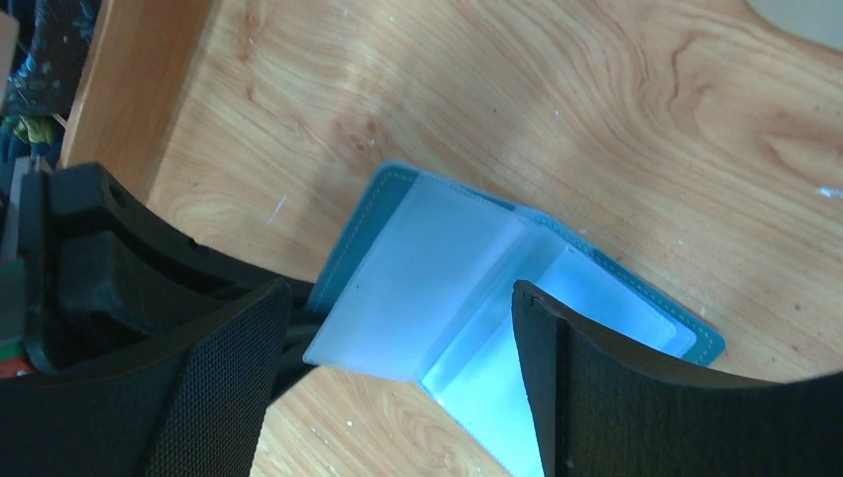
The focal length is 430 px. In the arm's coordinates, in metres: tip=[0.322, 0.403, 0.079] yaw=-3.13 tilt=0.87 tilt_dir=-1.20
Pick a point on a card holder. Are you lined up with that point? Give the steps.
Card holder: at (440, 243)
Where the gripper would land if it went straight down: (424, 282)
Error right in the image ≈ 0.008 m
Error up in the image ≈ 0.015 m
Image right, in the arm's axes = (cos(yaw), sin(yaw)) = (cos(-3.13), sin(-3.13)) = (-1.000, -0.012)
Image up, in the arm's axes = (-sin(yaw), cos(yaw)) = (0.012, -1.000)
Move = error right * image right + error up * image up = 0.008 * (-1.000, -0.012) + 0.015 * (0.012, -1.000) = (-0.008, -0.015) m
Target = tip + move = (0.322, 0.403) + (-0.008, -0.015) = (0.314, 0.388) m
Length of the move = sqrt((-0.008)^2 + (-0.015)^2) = 0.017 m
Lined up (within 0.02 m)? 0.017 < 0.02, so yes
